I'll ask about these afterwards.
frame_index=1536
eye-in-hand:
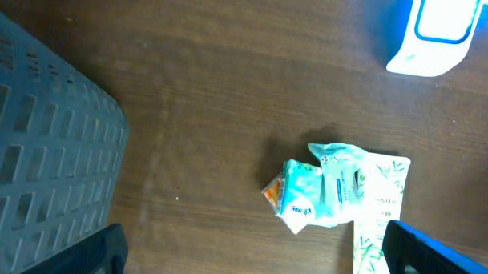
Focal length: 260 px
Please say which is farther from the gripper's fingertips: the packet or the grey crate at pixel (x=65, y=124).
the packet
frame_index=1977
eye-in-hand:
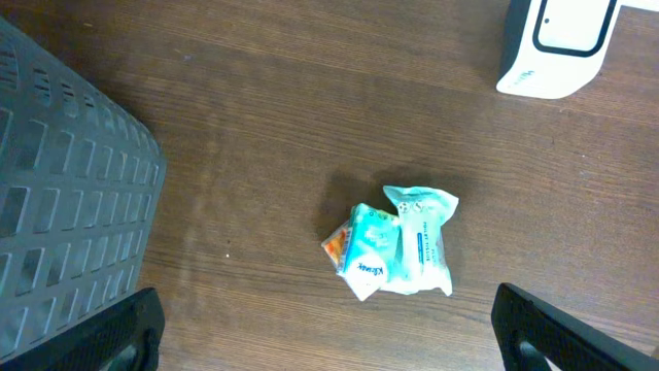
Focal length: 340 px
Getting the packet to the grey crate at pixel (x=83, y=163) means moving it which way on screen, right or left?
left
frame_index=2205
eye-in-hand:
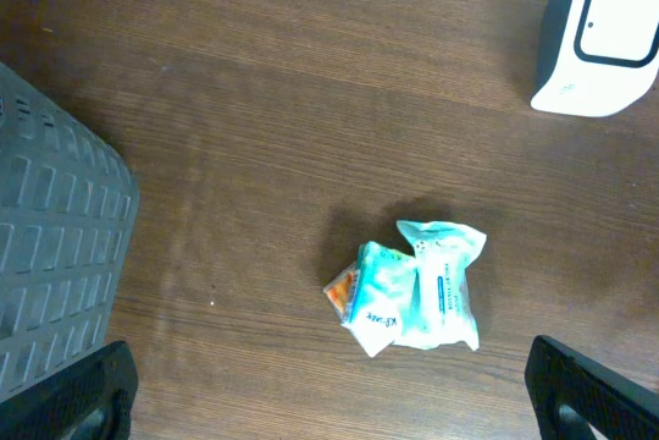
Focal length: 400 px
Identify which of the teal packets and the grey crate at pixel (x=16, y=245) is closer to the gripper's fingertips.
the grey crate
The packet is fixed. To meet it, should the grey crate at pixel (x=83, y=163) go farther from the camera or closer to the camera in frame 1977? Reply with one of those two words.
farther
